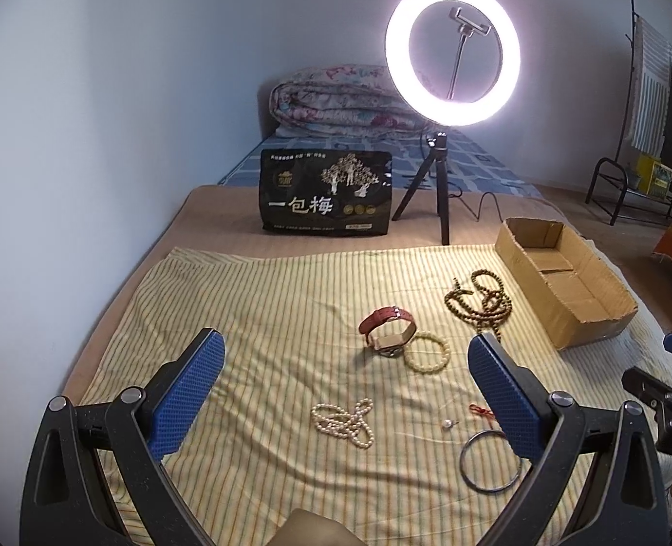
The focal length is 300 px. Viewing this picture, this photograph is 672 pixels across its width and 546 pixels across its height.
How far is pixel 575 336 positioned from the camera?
0.945 feet

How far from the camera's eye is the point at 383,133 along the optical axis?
1.176 metres

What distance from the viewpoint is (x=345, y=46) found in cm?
128.4

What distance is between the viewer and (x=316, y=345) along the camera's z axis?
34.6 centimetres

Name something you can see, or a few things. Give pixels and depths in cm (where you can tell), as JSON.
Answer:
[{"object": "black printed bag", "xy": [325, 191], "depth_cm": 50.5}, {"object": "striped cloth", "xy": [264, 292], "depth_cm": 41.5}, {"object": "lit ring light", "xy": [453, 53]}, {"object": "bunched pearl strand", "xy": [344, 423]}, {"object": "pale bead bracelet", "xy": [427, 352]}, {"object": "small pearl earring", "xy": [448, 424], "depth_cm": 26.0}]

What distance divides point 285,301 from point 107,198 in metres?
0.334

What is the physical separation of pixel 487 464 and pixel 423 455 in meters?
0.068

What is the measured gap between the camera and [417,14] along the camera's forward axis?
300mm

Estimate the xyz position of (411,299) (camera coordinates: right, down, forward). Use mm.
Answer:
(104, 38, 407)

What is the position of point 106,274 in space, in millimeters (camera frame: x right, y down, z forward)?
(-369, 12, 382)

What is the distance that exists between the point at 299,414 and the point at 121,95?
0.536 m

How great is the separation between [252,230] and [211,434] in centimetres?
38.2

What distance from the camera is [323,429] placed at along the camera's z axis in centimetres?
26.5

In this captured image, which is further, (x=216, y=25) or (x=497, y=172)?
(x=497, y=172)

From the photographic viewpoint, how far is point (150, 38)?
34.7cm

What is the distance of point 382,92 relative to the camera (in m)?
1.047

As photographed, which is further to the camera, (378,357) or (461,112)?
(461,112)

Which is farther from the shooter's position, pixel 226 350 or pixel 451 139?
pixel 451 139
